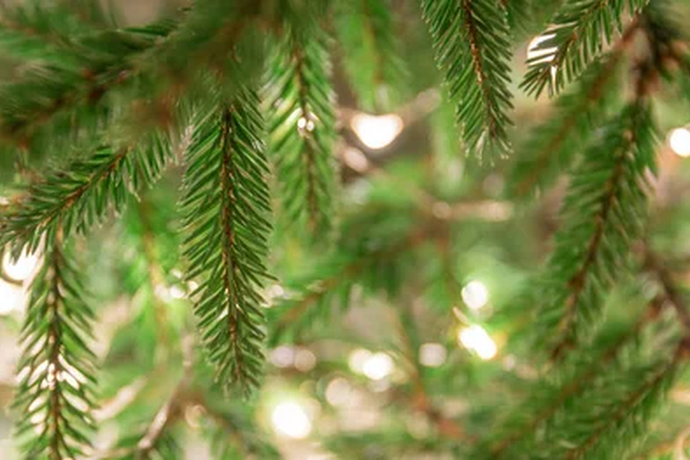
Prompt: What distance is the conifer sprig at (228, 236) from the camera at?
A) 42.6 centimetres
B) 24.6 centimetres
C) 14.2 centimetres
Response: A

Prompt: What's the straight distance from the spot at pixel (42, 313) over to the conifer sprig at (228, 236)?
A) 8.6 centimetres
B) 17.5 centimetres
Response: A

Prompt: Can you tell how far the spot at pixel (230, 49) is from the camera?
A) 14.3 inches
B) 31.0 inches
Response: A

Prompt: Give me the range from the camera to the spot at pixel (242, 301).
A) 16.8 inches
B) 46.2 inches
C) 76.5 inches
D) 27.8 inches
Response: A

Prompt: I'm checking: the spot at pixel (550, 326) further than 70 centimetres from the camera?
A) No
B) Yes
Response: A

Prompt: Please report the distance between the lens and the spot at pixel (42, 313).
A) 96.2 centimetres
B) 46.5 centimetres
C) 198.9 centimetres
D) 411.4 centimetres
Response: B

